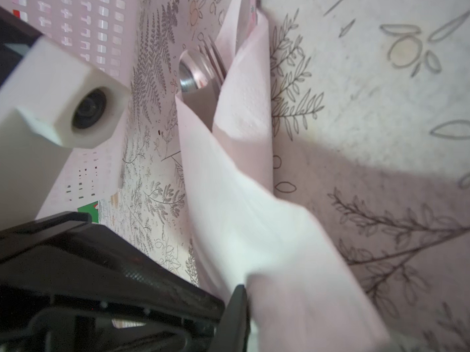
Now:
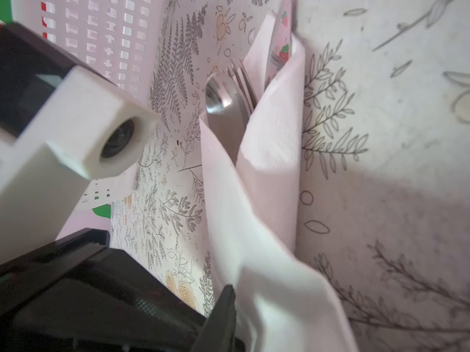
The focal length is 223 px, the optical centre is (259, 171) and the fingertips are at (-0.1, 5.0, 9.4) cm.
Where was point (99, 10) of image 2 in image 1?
[73, 3]
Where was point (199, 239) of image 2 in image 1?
[183, 223]
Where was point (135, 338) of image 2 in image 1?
[113, 294]
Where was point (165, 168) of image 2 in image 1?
[148, 160]
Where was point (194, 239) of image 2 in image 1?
[179, 224]
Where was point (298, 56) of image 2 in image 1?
[262, 26]
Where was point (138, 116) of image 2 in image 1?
[108, 87]
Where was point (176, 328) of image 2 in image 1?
[156, 288]
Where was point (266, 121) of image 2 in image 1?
[237, 89]
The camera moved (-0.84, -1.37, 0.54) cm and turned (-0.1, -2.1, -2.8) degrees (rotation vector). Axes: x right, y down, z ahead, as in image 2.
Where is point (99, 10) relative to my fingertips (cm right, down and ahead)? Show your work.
Same point in image 1: (73, 3)
Lens distortion: small
Without the rotation = (73, 3) rotated by (0.1, 2.1, 2.8) degrees = (94, -1)
Parallax in y = -1 - 10 = -11 px
Pixels from centre = -1 - 171 = -172 px
Depth = (focal length × move down - pixels from centre × move ahead) / parallax = (223 × (-1.37) - (-172) × 0.54) / (-11) = (-305.51 - (-92.88)) / (-11) = -212.63 / (-11) = 19.3 cm
Right of the camera ≈ -13.8 cm
Down from the camera ≈ -13.1 cm
Offset = (right, down, depth) - fingertips = (-13.8, -13.1, 19.3) - (-0.1, 5.0, 9.4) = (-13.7, -18.1, 9.9) cm
Would the fingertips close on that exact spot? no
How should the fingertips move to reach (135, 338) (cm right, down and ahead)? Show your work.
Same point in image 1: (113, 294)
Lens distortion: small
Without the rotation = (113, 294) rotated by (0.1, 2.1, 2.8) degrees = (119, 284)
Parallax in y = 284 - 338 = -54 px
Pixels from centre = 284 - 171 = 113 px
Depth = (focal length × move down - pixels from centre × move ahead) / parallax = (223 × (-1.37) - 113 × 0.54) / (-54) = (-305.51 - 61.02) / (-54) = -366.53 / (-54) = 6.8 cm
Right of the camera ≈ -3.8 cm
Down from the camera ≈ 4.8 cm
Offset = (right, down, depth) - fingertips = (-3.8, 4.8, 6.8) - (-0.1, 5.0, 9.4) = (-3.7, -0.2, -2.6) cm
Would the fingertips close on that exact spot? maybe
